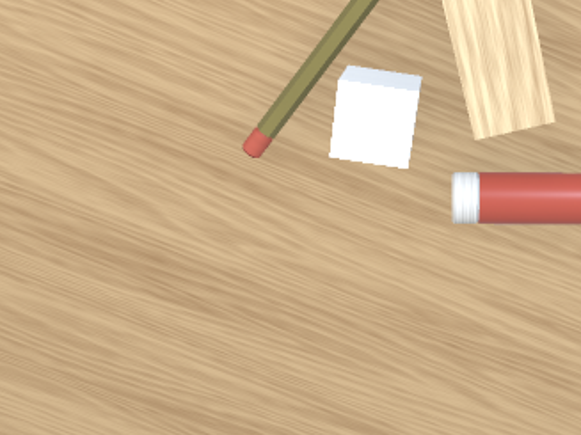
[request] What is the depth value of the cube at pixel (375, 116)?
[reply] 28.8 centimetres
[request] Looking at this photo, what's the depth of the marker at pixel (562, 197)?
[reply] 29.4 centimetres
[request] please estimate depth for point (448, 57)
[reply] 30.3 centimetres
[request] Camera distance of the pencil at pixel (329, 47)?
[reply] 30.2 centimetres
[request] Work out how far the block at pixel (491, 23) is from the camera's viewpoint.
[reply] 27.3 centimetres
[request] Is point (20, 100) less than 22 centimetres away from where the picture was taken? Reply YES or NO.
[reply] NO
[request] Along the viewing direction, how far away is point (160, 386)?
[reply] 37.2 centimetres
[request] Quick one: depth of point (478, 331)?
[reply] 33.8 centimetres
